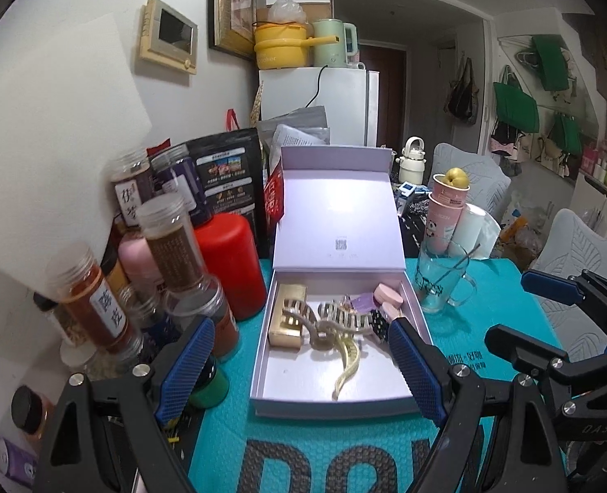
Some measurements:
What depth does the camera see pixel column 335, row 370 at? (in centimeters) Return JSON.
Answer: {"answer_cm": 31.1}
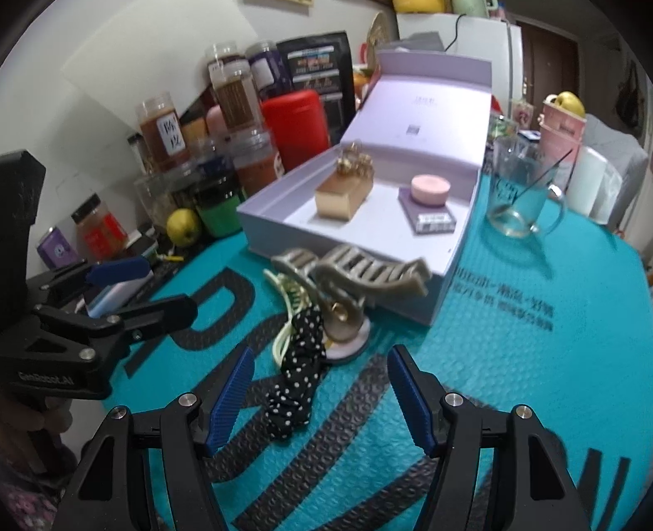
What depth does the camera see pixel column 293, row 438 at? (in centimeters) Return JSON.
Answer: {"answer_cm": 14.6}
